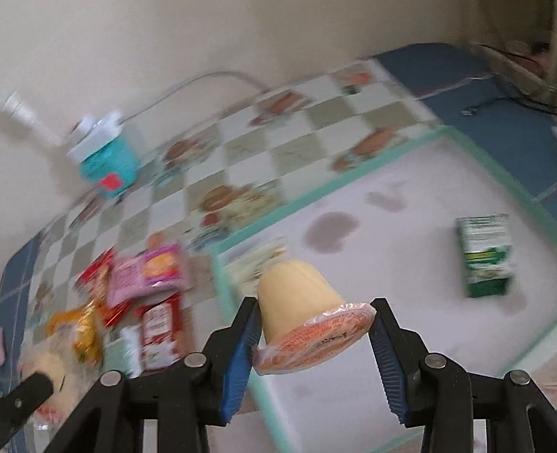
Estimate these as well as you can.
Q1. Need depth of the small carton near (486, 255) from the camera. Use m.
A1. 0.191 metres

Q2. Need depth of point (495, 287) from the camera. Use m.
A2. 0.186 metres

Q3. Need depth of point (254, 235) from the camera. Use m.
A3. 0.296 metres

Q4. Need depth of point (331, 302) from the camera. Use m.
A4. 0.099 metres

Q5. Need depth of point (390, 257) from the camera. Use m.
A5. 0.249 metres

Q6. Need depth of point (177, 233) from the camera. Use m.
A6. 0.363 metres

